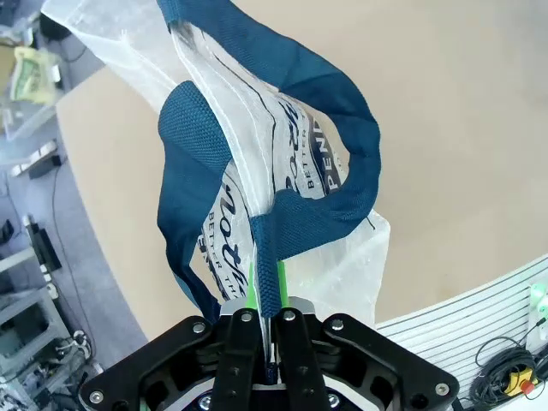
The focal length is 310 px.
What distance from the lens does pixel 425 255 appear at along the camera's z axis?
1.554 feet

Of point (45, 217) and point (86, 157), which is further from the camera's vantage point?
point (45, 217)

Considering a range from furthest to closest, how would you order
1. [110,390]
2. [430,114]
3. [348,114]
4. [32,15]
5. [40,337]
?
[40,337]
[32,15]
[430,114]
[348,114]
[110,390]

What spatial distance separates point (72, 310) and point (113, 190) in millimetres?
1869

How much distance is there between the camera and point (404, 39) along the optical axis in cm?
39.9

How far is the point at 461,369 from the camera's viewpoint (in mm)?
522

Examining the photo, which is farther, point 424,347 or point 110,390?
point 424,347

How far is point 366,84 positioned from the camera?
425 millimetres

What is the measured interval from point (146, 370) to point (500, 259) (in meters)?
0.600

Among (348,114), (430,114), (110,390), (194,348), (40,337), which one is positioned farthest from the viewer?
(40,337)

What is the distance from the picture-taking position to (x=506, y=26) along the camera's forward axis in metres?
0.358

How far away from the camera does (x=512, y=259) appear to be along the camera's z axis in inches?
17.78

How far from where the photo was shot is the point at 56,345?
178.1cm

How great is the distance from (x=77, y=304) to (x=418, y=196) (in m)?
2.163

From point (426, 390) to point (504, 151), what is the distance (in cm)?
52.1

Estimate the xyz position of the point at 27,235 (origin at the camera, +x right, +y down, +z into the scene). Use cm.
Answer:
(-168.7, 16.7, 173.0)

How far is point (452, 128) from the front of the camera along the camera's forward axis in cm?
42.1

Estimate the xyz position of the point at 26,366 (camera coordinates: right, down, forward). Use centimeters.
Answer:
(-170.4, 108.7, 151.7)

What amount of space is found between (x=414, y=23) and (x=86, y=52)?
1.667 metres

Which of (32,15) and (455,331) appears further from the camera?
(32,15)

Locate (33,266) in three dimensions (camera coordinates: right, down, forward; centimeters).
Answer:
(-169.0, 39.5, 178.1)

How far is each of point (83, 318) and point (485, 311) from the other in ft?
7.382

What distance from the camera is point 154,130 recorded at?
0.483 metres
